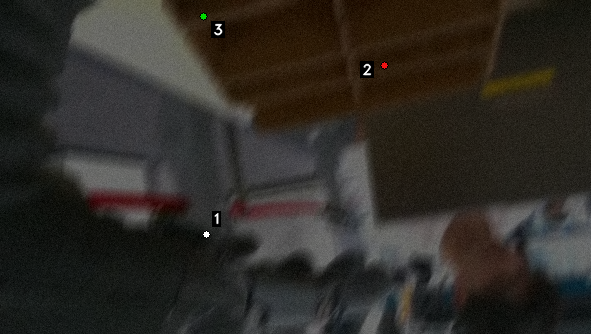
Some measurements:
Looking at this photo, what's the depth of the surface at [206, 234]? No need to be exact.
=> Approx. 147 cm.
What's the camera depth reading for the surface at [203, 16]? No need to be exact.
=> Approx. 23 cm.
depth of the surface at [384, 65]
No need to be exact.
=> Approx. 28 cm.
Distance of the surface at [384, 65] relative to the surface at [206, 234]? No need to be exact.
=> Approx. 131 cm.
